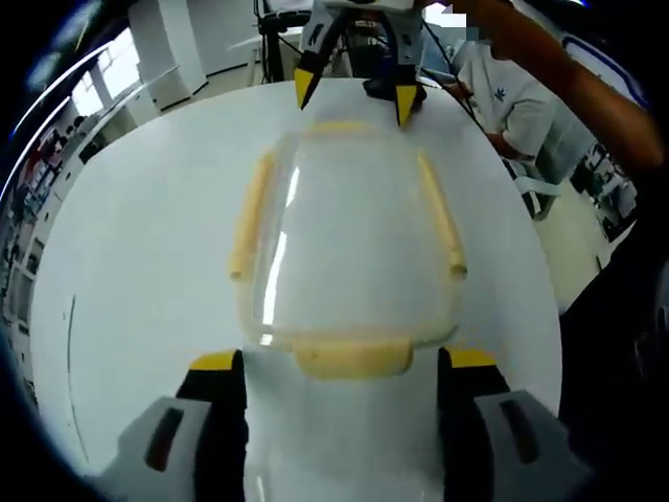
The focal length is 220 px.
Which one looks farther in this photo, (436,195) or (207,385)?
(436,195)

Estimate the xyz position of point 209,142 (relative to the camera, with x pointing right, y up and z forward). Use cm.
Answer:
(-17.0, 14.1, 22.8)

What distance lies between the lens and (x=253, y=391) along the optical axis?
0.107m

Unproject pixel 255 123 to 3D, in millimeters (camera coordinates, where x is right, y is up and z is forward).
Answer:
(-109, 164, 238)

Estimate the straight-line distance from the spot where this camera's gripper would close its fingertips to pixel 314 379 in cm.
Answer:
3.0

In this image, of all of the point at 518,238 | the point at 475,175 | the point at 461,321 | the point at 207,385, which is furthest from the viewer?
the point at 475,175

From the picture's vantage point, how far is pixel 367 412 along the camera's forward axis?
10.2 centimetres

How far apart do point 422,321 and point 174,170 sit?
1.014 feet

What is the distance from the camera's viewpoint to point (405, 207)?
0.166 metres

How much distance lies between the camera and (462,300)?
13.2cm

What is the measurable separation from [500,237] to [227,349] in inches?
8.96

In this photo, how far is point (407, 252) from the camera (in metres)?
0.148

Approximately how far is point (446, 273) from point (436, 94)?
0.345 m

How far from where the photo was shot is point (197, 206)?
17.5 centimetres

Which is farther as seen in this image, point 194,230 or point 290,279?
point 194,230

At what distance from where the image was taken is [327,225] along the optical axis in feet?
0.523

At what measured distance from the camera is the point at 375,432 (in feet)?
0.312

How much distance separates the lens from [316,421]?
99 mm

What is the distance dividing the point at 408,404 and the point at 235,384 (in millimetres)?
96

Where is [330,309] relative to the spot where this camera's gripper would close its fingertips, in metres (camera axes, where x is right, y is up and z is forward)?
(-0.003, 0.015, 0.007)

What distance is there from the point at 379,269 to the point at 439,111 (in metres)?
0.276

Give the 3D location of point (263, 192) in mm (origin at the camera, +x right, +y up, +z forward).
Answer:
(-62, 47, 170)

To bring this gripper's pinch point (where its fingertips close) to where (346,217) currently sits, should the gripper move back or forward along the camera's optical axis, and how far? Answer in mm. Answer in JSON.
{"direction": "forward", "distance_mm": 38}

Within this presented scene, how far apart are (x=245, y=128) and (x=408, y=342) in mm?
293

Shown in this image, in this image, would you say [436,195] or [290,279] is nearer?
[290,279]

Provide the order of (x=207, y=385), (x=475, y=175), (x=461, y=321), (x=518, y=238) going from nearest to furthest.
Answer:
(x=207, y=385), (x=461, y=321), (x=518, y=238), (x=475, y=175)

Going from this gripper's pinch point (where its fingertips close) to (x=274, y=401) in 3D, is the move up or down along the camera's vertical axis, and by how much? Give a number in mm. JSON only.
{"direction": "down", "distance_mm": 39}
